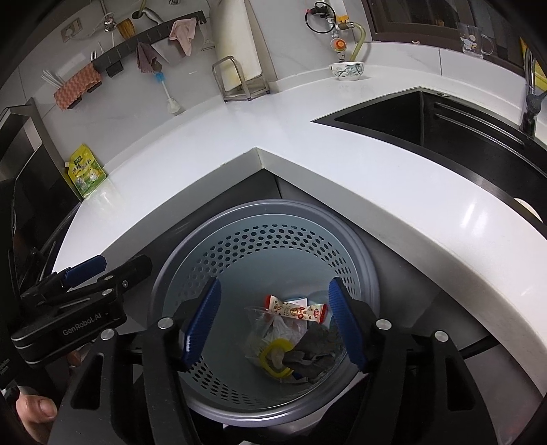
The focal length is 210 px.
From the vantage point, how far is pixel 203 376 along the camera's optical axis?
20.5 centimetres

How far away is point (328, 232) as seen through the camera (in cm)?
24.2

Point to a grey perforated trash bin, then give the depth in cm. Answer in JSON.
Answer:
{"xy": [267, 209], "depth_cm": 28.4}

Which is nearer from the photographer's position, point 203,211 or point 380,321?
point 380,321

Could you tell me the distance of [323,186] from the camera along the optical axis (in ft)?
0.621

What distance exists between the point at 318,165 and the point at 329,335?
29.0cm

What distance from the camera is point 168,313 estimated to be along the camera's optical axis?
0.790 ft

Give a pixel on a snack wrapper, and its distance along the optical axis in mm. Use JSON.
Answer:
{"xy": [296, 312], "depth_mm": 391}

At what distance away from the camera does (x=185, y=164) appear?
30.6cm

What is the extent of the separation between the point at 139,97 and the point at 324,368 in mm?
936

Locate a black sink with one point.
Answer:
(444, 130)

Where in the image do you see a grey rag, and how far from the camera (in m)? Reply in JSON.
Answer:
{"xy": [318, 346], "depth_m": 0.322}

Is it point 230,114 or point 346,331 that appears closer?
point 346,331

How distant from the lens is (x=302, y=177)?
21.4 cm

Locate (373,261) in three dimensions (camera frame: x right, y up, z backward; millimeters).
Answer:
(101, -28, -196)

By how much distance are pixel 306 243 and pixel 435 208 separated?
19.6 centimetres

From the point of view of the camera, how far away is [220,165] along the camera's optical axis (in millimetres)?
257

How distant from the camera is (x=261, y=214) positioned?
292mm

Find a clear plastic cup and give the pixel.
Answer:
(260, 325)

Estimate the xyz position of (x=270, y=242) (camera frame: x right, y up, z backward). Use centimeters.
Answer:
(-0.7, -1.4, -33.0)

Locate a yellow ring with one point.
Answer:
[275,356]

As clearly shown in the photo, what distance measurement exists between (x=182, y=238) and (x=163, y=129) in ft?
1.947

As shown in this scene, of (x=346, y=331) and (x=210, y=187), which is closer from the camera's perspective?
(x=346, y=331)
